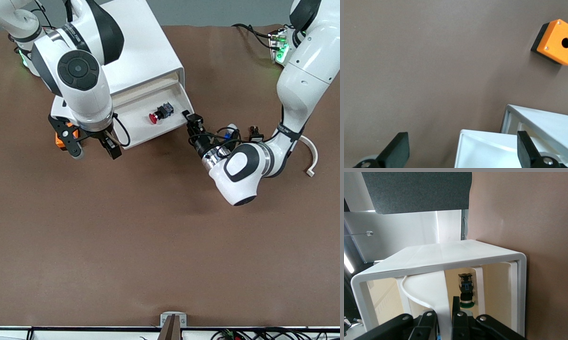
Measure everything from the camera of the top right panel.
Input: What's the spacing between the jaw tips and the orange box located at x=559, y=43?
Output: 11.9 in
